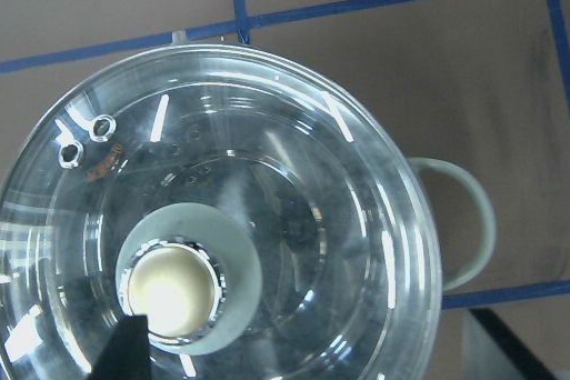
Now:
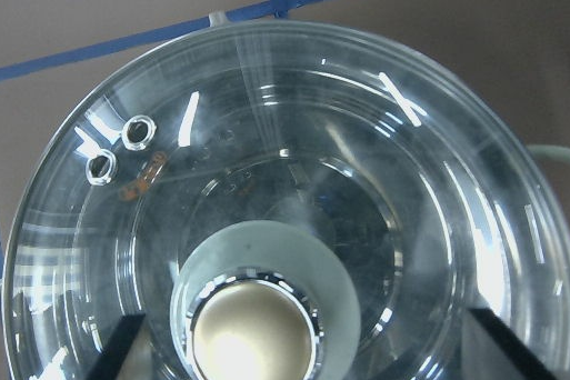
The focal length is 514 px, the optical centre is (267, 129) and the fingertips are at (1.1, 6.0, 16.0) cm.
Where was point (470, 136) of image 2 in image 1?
[367, 147]
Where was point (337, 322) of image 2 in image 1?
[242, 284]
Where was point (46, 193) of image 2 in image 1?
[26, 174]
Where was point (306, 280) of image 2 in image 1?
[221, 251]
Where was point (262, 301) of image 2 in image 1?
[182, 261]
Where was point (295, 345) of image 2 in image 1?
[203, 294]
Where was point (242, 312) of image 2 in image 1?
[165, 268]
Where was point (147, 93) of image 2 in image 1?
[113, 96]
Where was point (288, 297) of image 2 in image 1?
[202, 260]
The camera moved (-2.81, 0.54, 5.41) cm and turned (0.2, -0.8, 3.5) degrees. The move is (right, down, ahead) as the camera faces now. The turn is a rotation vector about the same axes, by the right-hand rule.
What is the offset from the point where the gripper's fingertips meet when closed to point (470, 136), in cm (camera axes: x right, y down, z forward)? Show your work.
Same point in image 1: (367, 147)
Lens distortion: small
With the camera's turn undone = (367, 147) rotated by (-0.2, 0.8, -3.5) degrees = (375, 142)
Shift in x = 375 - 470 = -95 px
Pixels from centre = 375 - 267 = 108 px
Depth = (focal length * move right - pixels from centre * move ahead) / shift = (514 * (-2.81) - 108 * 5.41) / (-95) = (-1444.34 - 584.28) / (-95) = -2028.62 / (-95) = 21.4 cm
Right of the camera = (x - centre x) * depth / focal length = (470 - 267) * 21.4 / 514 = 8.5 cm
Down from the camera = (y - centre y) * depth / focal length = (136 - 129) * 21.4 / 514 = 0.3 cm
From the fingertips = (right, down, depth) - fingertips = (8.5, 0.3, 21.4) - (1.1, 6.0, 16.0) = (7.4, -5.7, 5.4) cm
Between the fingers? no
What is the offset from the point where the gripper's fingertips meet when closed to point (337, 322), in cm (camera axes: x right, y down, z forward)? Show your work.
Same point in image 1: (242, 284)
Lens distortion: small
With the camera's turn undone = (242, 284) rotated by (-0.2, 0.8, -3.5) degrees = (259, 287)
Shift in x = 259 - 337 = -78 px
Pixels from centre = 259 - 267 = -8 px
Depth = (focal length * move right - pixels from centre * move ahead) / shift = (514 * (-2.81) - (-8) * 5.41) / (-78) = (-1444.34 - (-43.28)) / (-78) = -1401.06 / (-78) = 18.0 cm
Right of the camera = (x - centre x) * depth / focal length = (337 - 267) * 18.0 / 514 = 2.5 cm
Down from the camera = (y - centre y) * depth / focal length = (322 - 129) * 18.0 / 514 = 6.8 cm
From the fingertips = (right, down, depth) - fingertips = (2.5, 6.8, 18.0) - (1.1, 6.0, 16.0) = (1.4, 0.8, 2.0) cm
Between the fingers? no
